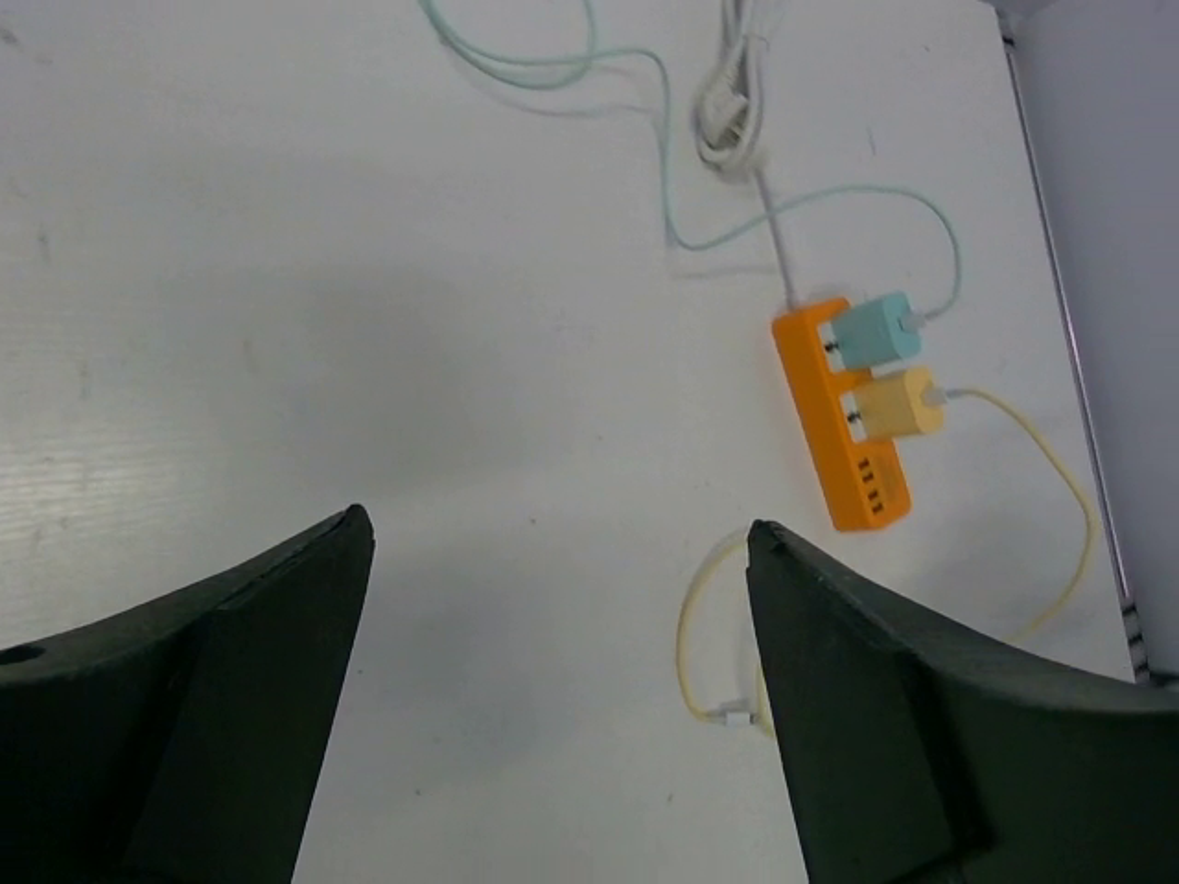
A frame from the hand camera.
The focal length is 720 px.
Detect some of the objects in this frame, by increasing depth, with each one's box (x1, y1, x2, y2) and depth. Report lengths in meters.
- teal charging cable: [418, 0, 963, 324], 0.431 m
- teal charger plug: [823, 291, 921, 370], 0.457 m
- yellow charger plug: [844, 366, 945, 440], 0.462 m
- white power cord: [693, 0, 800, 309], 0.470 m
- orange power strip: [772, 298, 912, 530], 0.482 m

